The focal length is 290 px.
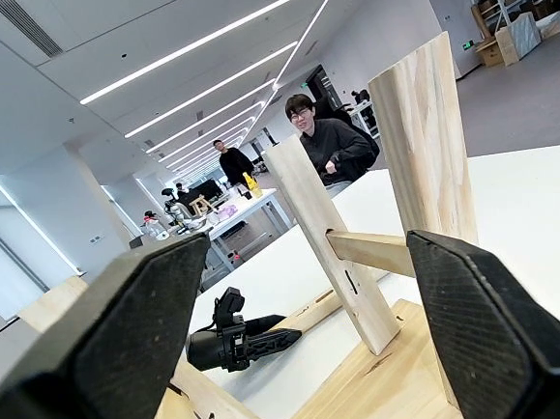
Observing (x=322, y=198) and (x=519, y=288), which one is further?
(x=322, y=198)

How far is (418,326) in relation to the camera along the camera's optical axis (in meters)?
0.28

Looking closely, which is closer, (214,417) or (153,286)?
(153,286)

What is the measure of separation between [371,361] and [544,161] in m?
0.42

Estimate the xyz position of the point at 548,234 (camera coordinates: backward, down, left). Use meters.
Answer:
(-0.305, 0.027, -0.299)

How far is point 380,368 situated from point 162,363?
250 millimetres

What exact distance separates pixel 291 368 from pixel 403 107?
0.34 meters

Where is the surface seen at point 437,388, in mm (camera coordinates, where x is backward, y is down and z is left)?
(-217, 141, -123)

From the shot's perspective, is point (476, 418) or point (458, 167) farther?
point (458, 167)

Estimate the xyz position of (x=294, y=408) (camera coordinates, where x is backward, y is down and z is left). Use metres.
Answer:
(-0.301, 0.210, -0.015)

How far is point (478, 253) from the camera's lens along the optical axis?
63 millimetres

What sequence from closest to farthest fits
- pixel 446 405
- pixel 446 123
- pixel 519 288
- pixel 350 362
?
pixel 519 288 < pixel 446 123 < pixel 446 405 < pixel 350 362

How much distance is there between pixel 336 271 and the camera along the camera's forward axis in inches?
10.04

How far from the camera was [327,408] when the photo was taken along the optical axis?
0.843 ft

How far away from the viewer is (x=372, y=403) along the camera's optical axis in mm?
236

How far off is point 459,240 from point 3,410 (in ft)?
0.30

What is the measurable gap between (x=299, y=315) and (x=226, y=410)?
203 mm

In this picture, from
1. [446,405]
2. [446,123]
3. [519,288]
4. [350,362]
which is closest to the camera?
[519,288]

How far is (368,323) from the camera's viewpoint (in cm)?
26.2

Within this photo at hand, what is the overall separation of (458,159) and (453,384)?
107mm

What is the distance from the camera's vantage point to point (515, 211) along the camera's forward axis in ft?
1.21

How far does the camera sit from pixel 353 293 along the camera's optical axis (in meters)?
0.26

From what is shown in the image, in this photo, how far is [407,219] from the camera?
0.490 ft
